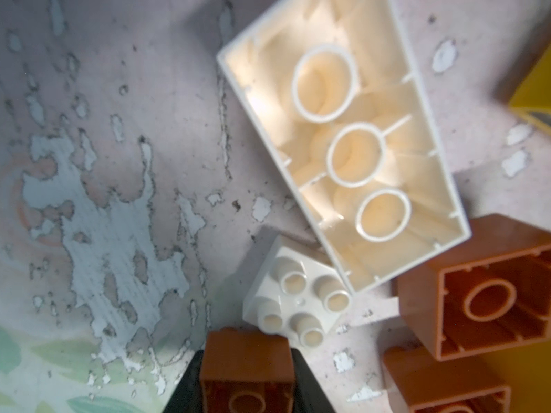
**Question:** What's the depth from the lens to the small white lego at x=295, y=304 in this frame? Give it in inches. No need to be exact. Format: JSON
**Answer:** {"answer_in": 3}

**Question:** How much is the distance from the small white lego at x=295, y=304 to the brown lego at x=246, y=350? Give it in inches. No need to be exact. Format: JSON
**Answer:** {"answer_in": 1}

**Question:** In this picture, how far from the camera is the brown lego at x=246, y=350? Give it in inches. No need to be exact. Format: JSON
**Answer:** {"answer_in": 3}

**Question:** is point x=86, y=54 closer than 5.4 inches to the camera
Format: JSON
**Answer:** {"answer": true}

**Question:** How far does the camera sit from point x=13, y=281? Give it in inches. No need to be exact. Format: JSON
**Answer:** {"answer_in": 3}

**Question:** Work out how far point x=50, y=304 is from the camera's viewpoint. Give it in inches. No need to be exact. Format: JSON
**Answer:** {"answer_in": 3}

